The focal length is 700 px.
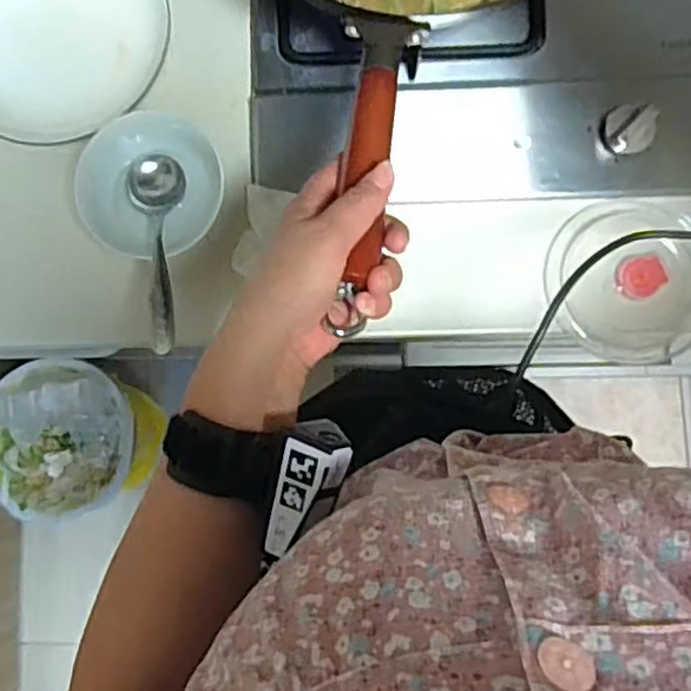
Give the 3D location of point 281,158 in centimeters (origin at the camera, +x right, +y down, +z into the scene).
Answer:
(-5.6, -15.9, 58.7)

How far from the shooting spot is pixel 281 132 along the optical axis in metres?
0.591

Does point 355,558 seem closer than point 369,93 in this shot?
Yes

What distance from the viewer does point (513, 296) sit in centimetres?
57.5

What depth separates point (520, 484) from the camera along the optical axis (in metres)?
0.300

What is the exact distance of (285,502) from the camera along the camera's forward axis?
349 millimetres

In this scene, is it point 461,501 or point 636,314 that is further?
point 636,314

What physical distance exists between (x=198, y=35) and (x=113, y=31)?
0.238 ft

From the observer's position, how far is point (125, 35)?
585 millimetres

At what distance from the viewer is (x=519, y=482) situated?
0.301m

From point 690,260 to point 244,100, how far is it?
1.270ft

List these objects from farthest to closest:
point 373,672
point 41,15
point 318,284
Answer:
point 41,15, point 318,284, point 373,672

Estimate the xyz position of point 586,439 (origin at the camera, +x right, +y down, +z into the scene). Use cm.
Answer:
(14.5, 5.6, 44.6)

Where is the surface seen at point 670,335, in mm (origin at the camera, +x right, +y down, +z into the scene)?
(258, -9, 592)

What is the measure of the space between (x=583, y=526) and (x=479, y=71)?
46.6cm

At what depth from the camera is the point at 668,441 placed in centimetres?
147.2

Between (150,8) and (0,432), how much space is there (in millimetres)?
853

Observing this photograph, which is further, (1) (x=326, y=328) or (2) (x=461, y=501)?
(1) (x=326, y=328)

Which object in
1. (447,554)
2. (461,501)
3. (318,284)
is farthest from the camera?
(318,284)

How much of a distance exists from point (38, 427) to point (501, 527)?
3.317 ft

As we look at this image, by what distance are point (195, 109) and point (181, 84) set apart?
0.026 metres

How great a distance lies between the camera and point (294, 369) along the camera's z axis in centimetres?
37.1

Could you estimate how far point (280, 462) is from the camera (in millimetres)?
346
